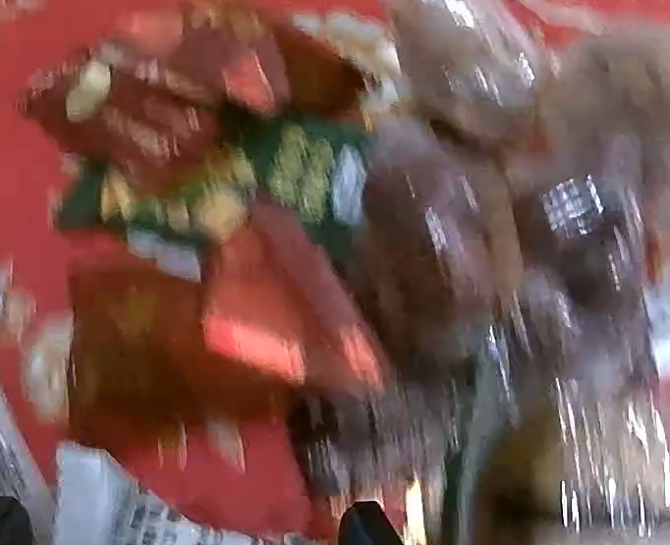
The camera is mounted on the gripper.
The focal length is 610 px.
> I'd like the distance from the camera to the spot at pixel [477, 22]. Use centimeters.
That's 15 centimeters.
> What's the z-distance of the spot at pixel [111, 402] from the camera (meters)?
It's about 0.12 meters away.
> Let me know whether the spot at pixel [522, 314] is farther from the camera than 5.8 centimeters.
yes
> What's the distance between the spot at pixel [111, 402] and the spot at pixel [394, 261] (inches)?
About 3 inches apart.
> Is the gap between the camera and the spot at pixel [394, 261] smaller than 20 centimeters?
yes
